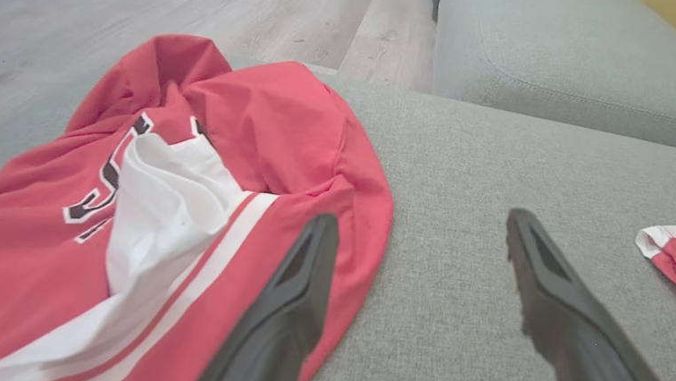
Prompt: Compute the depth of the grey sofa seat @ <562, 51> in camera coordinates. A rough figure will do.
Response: Approx. 62 cm.

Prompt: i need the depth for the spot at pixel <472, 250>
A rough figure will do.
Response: Approx. 25 cm.

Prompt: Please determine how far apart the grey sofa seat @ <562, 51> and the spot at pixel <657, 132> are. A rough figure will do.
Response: Approx. 19 cm.

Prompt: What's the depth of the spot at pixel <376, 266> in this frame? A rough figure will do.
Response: Approx. 23 cm.

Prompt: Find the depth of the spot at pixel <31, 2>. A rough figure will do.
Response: Approx. 135 cm.

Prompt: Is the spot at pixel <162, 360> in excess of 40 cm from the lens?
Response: No.

